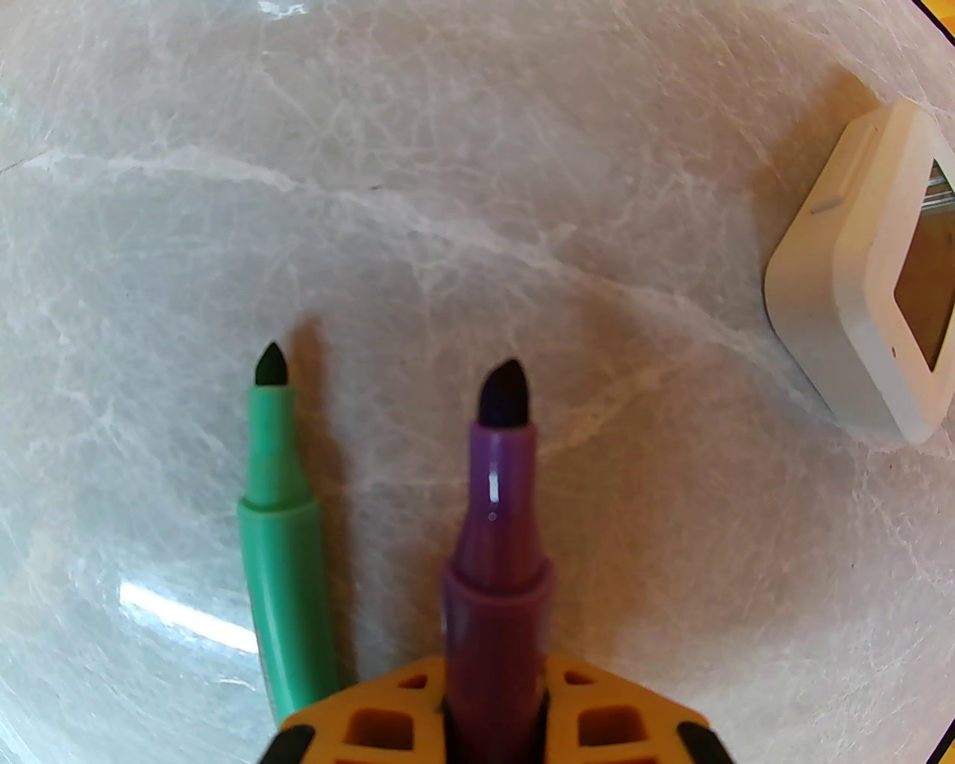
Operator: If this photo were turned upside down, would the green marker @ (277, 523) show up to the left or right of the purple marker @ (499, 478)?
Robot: right
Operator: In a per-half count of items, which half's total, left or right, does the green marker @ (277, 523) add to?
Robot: left
